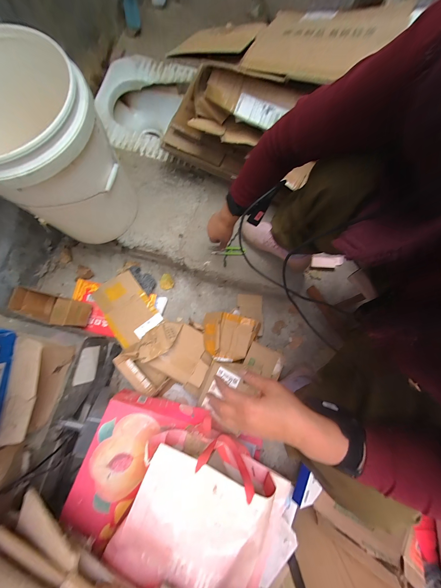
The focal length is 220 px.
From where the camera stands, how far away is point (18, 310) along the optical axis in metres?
0.743

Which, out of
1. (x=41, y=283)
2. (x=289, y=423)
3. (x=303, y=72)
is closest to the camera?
(x=289, y=423)

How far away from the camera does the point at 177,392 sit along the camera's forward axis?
752 mm

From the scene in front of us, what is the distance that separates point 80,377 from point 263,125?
0.812 metres

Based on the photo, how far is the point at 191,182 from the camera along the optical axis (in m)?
0.767

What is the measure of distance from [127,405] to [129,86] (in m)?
1.204

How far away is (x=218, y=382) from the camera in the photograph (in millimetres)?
339

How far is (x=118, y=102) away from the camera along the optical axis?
95.0 centimetres

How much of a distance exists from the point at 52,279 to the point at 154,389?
0.578m

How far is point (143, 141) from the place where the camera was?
792mm

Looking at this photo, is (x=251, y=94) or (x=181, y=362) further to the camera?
(x=181, y=362)

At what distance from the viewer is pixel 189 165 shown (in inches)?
29.95

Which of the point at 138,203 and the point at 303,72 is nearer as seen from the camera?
the point at 303,72

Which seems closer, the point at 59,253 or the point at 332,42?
the point at 332,42

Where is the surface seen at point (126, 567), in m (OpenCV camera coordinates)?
(-0.191, 0.554, 0.442)

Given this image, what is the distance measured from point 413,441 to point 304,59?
2.449ft

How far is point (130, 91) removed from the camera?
924 millimetres

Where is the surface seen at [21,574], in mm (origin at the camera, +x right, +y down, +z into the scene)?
(-296, 419, 325)

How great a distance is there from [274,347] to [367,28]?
854 mm

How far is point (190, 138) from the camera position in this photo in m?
0.672

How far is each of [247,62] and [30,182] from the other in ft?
1.760

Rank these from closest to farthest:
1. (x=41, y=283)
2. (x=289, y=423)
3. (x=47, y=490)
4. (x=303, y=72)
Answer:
(x=289, y=423), (x=303, y=72), (x=47, y=490), (x=41, y=283)

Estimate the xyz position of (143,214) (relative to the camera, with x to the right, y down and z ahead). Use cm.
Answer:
(-25.9, -26.8, 73.5)
